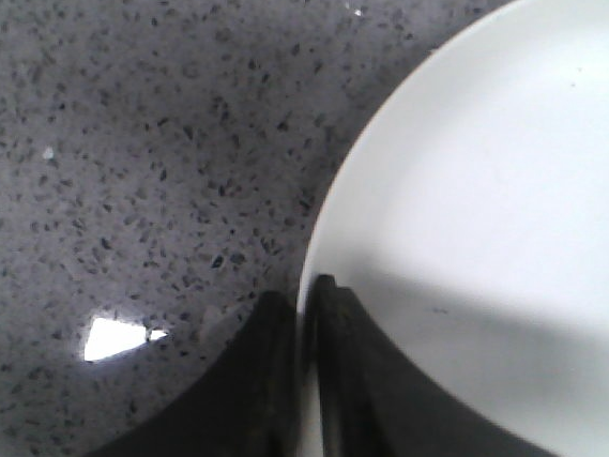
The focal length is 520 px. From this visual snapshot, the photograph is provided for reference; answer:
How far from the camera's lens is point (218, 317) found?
12.9 centimetres

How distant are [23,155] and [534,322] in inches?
5.26

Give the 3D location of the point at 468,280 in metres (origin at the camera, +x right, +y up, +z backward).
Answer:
(0.042, -0.013, -0.135)

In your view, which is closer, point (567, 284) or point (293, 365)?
point (293, 365)

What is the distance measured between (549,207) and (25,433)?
14.0 centimetres

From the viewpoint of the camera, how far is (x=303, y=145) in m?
0.132

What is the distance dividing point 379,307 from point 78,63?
0.096 meters

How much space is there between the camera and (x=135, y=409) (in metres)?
0.127

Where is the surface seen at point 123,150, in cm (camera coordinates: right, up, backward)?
(-4.5, 1.9, -12.9)

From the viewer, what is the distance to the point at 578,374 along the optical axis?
13.5 cm

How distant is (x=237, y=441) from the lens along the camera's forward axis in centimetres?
6.6

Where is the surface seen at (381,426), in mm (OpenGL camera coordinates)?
(10, -26, -69)

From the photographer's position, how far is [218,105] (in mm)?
131

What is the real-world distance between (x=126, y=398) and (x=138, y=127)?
6.5 cm

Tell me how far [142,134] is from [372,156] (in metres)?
0.058

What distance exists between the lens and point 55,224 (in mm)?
128

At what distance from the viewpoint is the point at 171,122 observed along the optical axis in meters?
0.130

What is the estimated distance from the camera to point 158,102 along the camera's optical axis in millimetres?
130

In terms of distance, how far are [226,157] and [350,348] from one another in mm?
60
